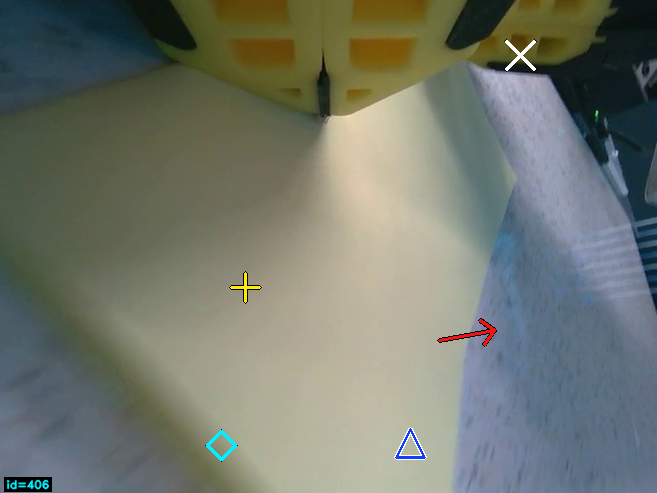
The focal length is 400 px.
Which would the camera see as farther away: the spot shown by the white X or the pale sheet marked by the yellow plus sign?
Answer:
the spot shown by the white X
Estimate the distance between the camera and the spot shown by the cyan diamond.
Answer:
5.7 centimetres
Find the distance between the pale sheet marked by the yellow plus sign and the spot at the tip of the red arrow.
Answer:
10.1 centimetres
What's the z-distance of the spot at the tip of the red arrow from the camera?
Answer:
13.5 centimetres
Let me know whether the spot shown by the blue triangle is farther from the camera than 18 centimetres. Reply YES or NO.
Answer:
NO
